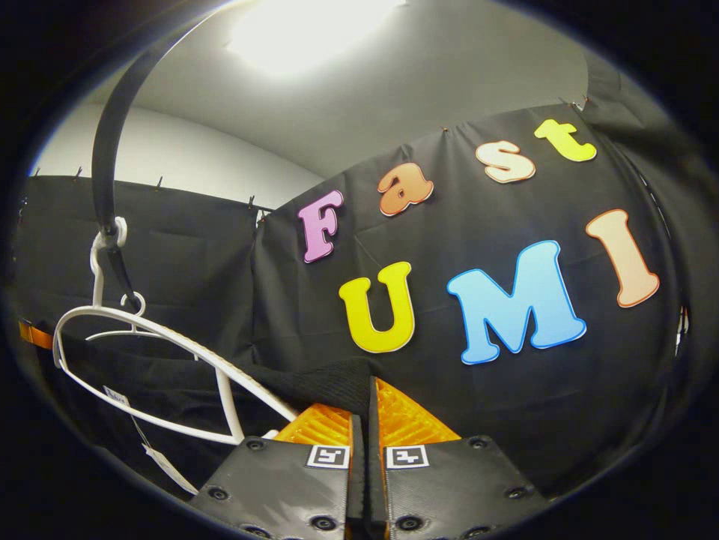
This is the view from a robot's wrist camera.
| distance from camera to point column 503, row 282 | 615 mm |
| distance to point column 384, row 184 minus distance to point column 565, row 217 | 463 mm |
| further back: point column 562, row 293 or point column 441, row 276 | point column 441, row 276 |
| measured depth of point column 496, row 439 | 465 mm |
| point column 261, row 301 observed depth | 1210 mm |
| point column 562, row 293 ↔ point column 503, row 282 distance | 190 mm |
